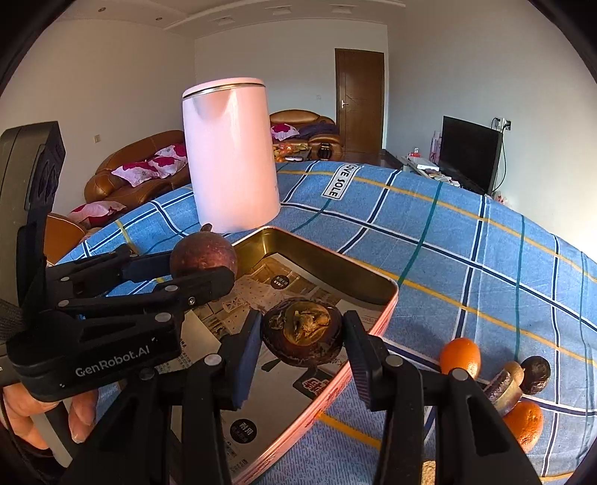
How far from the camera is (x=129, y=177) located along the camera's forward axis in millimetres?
1639

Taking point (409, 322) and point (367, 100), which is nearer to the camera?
point (409, 322)

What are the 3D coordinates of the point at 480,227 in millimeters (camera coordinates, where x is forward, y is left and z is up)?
(250, -253, 42)

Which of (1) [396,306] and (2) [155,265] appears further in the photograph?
(1) [396,306]

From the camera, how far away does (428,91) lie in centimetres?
183.9

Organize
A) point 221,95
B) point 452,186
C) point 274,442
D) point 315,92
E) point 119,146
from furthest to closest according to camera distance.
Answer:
point 315,92, point 119,146, point 452,186, point 221,95, point 274,442

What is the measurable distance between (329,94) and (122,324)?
439.4 cm

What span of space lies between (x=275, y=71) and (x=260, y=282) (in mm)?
4337

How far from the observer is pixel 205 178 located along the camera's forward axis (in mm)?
283

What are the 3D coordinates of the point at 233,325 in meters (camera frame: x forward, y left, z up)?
(0.192, 0.061, -0.061)

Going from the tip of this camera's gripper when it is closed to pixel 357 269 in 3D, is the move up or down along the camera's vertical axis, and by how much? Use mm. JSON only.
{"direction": "up", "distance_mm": 26}

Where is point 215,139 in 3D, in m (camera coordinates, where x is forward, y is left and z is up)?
(0.246, 0.107, 0.147)

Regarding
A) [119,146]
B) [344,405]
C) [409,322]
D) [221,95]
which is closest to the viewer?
[344,405]

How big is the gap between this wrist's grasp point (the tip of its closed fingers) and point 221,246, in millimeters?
72

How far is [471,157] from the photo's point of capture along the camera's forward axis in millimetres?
1192

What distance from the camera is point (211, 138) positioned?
0.803ft

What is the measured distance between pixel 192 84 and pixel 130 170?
279.2cm

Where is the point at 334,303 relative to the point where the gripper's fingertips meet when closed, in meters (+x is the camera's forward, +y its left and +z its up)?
(0.080, -0.029, -0.007)

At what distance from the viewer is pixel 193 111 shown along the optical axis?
0.222 metres

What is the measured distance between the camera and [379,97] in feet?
10.804

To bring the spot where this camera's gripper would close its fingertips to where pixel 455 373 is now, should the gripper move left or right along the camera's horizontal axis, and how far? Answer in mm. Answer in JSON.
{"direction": "right", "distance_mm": 55}

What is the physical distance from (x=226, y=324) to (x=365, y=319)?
0.404 ft

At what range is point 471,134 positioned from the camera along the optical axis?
1.114 meters

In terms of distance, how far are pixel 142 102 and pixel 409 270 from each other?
374.9cm

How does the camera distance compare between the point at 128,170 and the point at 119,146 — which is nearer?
the point at 128,170

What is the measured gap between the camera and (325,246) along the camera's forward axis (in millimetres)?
283

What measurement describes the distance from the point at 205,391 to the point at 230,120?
0.917 ft
